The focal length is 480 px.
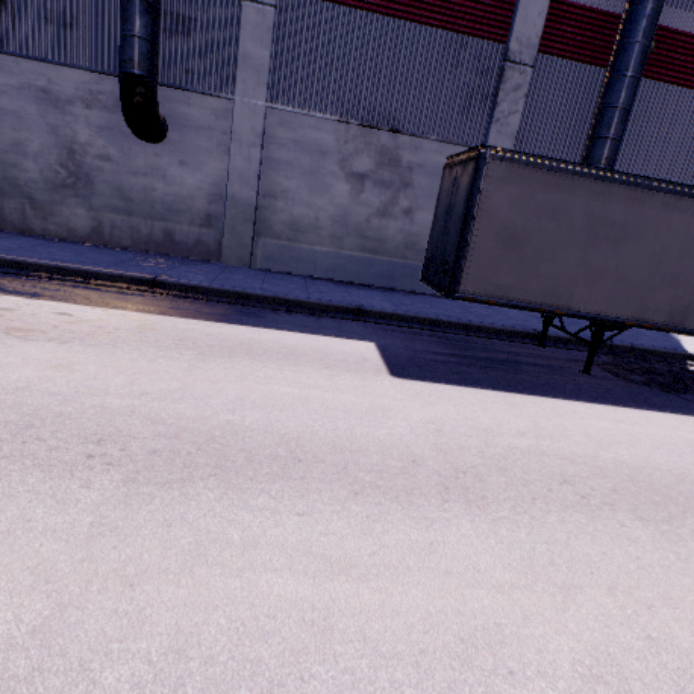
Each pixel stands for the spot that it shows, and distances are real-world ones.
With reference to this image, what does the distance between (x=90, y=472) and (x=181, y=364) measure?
3.07 metres

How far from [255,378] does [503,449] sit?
3.56 metres

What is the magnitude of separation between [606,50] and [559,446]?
15.3m

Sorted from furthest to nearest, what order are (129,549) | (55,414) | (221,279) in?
1. (221,279)
2. (55,414)
3. (129,549)

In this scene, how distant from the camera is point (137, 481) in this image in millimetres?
4143

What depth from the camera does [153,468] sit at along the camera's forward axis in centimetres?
436

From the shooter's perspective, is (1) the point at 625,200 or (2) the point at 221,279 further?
(2) the point at 221,279

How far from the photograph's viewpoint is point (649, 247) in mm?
9821

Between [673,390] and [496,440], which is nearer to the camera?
[496,440]

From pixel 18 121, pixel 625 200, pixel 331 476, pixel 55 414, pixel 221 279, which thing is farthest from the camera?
pixel 18 121

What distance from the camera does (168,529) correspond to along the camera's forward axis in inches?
142

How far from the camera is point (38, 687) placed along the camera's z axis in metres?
2.33

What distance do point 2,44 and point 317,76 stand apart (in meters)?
8.82

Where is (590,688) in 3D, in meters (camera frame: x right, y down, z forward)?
(1.47, 2.07, 2.83)

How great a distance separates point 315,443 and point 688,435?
20.6ft

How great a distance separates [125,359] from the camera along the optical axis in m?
6.92

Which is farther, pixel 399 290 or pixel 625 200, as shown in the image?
pixel 399 290

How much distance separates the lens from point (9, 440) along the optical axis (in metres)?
4.44

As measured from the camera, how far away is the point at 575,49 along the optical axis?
622 inches

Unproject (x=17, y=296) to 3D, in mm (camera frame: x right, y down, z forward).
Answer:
(-6252, -936, 9256)

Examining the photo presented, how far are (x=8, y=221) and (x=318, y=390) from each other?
1376cm

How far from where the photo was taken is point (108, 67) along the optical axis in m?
14.5

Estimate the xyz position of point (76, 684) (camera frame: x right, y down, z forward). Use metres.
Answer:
(-1.37, 1.72, 2.37)
